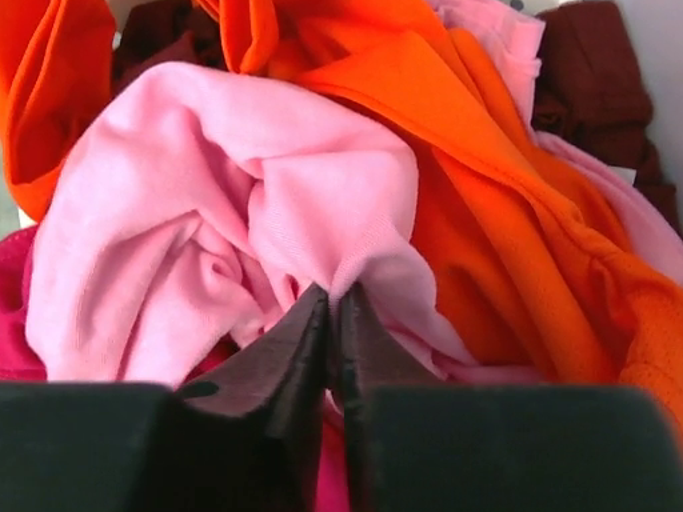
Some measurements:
shallower of the spot at pixel (512, 15) and the spot at pixel (396, 75) ... the spot at pixel (396, 75)
the spot at pixel (528, 39) depth value ... 19 cm
camera distance the spot at pixel (255, 183) minus the spot at pixel (675, 324) ... 3 cm
lens-to-spot at pixel (118, 120) distance ... 15 cm
